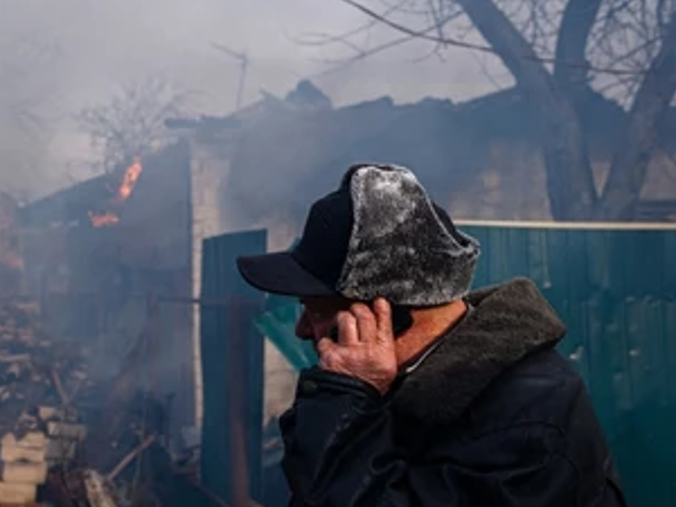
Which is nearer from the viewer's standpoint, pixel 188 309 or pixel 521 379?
pixel 521 379

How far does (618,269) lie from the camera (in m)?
7.29

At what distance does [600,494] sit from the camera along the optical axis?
2.00 metres

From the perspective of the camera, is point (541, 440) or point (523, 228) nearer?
point (541, 440)

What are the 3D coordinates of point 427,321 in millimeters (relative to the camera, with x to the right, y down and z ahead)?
(194, 152, 2114)

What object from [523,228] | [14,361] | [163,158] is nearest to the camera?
[523,228]

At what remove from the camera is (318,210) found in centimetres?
215

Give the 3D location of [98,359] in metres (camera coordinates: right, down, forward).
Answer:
(-5.43, 2.42, 19.95)

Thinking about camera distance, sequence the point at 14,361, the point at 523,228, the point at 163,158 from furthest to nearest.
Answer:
the point at 163,158, the point at 14,361, the point at 523,228

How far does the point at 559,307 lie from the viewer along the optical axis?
707 centimetres

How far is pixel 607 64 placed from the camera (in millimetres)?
13326

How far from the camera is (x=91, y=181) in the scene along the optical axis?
25.8 metres

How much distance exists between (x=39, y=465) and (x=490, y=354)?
7.25m

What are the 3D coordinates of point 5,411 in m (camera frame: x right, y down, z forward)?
(-4.02, 1.93, 10.51)

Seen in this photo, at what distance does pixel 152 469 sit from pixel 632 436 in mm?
4663

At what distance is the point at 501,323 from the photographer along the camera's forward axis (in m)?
2.05

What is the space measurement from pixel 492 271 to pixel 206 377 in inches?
134

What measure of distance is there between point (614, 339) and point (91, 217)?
2052cm

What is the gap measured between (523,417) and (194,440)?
378 inches

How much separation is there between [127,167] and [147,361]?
597 inches

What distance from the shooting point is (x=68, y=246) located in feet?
92.5

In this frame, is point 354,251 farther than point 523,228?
No

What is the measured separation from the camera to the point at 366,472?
1821mm
